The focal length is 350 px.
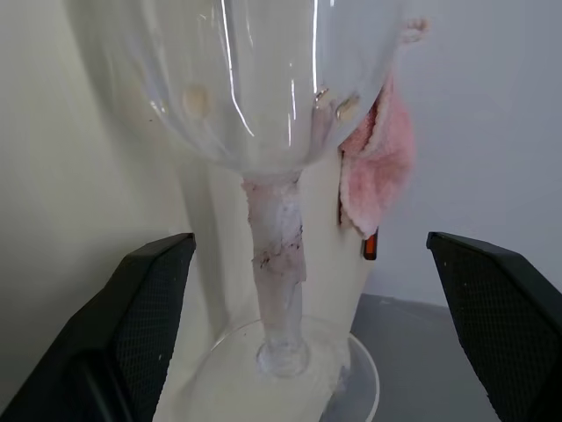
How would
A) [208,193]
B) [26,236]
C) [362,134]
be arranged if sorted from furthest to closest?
[362,134]
[208,193]
[26,236]

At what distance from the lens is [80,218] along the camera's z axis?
0.263 ft

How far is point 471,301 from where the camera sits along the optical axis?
82mm

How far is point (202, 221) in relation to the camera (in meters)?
0.124

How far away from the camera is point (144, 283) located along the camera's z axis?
0.068 m

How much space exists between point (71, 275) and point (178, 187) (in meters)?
0.040

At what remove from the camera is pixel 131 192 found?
91mm

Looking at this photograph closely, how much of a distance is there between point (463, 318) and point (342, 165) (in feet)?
0.914

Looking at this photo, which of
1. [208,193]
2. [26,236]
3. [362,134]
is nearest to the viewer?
[26,236]

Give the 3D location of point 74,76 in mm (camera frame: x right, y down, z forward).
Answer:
(-44, -29, 75)

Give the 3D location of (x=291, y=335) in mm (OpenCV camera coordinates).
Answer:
(7, 44, 122)

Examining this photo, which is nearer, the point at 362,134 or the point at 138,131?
the point at 138,131

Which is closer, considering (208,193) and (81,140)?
(81,140)

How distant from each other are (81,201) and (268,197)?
1.80 inches

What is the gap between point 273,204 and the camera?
0.315ft

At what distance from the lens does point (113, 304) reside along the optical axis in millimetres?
62

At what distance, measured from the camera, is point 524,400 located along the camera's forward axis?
6.4cm

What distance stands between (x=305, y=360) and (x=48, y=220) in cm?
9.9

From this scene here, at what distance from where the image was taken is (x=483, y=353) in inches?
3.00

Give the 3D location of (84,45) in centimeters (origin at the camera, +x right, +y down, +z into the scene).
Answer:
(-4.2, -3.7, 7.6)

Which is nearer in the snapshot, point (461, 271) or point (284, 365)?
point (461, 271)

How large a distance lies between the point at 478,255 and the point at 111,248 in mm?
90

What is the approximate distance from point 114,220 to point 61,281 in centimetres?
1.9
